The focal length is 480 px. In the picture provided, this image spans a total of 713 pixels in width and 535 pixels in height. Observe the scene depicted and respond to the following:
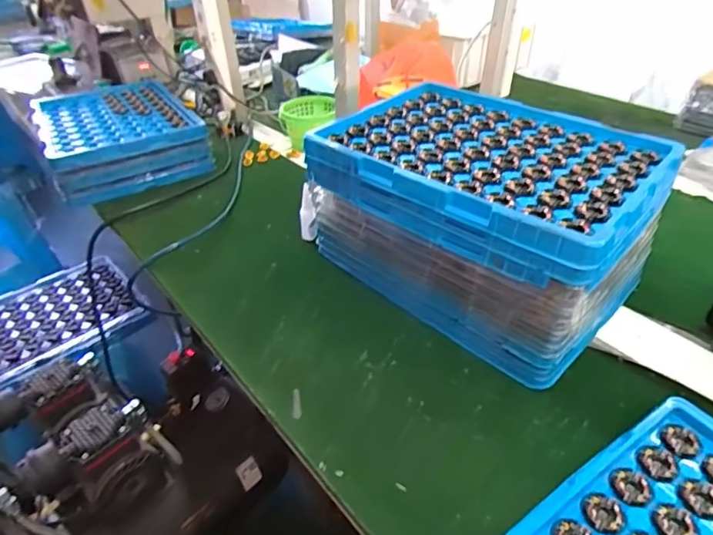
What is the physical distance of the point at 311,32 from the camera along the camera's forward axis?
2025 mm

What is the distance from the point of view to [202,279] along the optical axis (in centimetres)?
70.5

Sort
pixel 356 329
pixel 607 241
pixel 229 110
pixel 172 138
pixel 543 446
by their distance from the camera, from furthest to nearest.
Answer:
pixel 229 110
pixel 172 138
pixel 356 329
pixel 543 446
pixel 607 241

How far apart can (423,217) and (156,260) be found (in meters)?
0.423

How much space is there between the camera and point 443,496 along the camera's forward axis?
0.436m

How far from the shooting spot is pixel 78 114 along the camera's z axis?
41.23 inches

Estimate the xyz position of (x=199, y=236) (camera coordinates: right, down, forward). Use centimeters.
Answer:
(-25.6, -5.1, 77.8)

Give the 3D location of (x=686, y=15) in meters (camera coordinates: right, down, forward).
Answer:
(1.365, -1.040, 1.972)

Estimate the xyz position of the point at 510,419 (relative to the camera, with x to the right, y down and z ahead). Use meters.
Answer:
(0.160, 0.158, 0.495)

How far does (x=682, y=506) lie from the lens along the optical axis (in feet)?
1.342

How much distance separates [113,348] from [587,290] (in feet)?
2.986

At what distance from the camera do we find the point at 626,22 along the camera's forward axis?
6.916 feet

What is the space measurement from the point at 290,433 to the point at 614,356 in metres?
0.381

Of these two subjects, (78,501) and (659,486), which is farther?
(78,501)

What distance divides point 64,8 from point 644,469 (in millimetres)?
1475

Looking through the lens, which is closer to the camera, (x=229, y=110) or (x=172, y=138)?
(x=172, y=138)

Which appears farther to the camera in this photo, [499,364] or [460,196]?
[499,364]

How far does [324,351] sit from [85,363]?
51.3cm

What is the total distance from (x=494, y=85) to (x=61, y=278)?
1095 mm

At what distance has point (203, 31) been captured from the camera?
1021 mm

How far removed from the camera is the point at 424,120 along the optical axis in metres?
0.654

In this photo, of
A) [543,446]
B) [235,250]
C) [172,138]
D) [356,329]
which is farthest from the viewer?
[172,138]

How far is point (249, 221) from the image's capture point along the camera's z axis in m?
0.816
